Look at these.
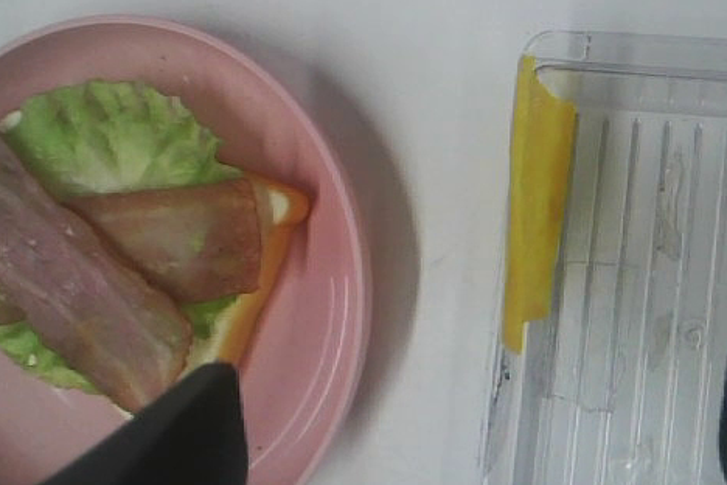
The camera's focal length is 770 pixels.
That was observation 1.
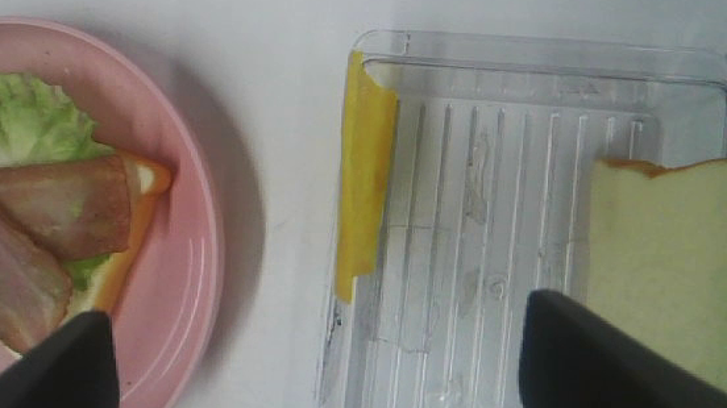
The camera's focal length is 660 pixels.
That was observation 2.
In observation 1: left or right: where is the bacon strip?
left
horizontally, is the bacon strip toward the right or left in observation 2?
left
